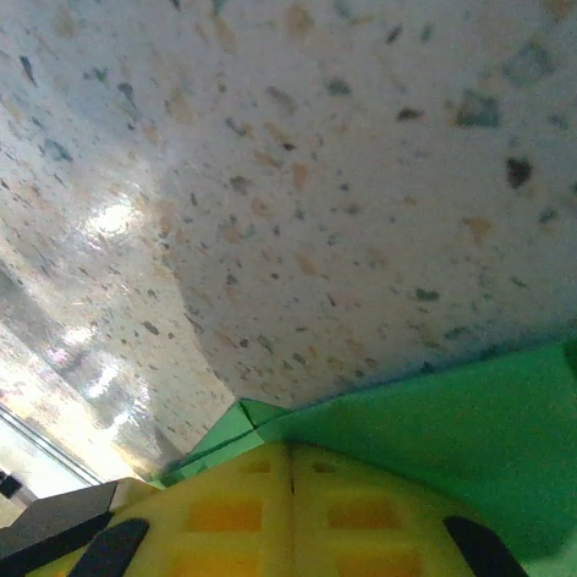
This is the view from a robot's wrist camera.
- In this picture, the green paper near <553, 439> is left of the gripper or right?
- right
